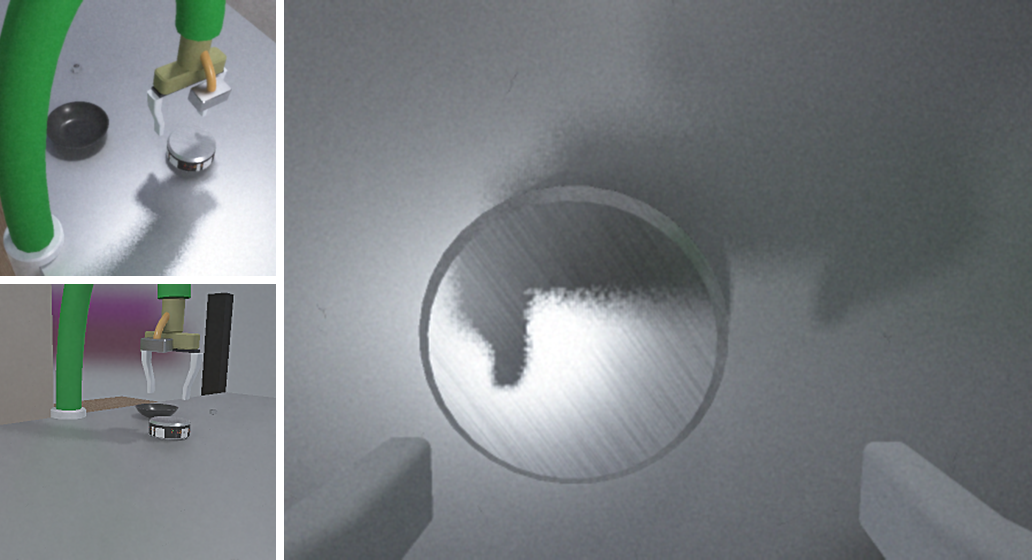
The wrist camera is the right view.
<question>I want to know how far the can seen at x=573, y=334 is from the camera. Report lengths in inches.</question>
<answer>About 5.4 in</answer>
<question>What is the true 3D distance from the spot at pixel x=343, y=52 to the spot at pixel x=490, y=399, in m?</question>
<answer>About 0.115 m</answer>
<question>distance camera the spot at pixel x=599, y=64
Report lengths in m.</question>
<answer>About 0.161 m</answer>
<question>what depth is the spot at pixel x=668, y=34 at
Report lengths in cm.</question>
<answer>About 16.1 cm</answer>
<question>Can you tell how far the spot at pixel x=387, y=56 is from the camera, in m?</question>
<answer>About 0.157 m</answer>
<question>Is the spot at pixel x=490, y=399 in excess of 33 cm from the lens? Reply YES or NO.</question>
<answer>NO</answer>
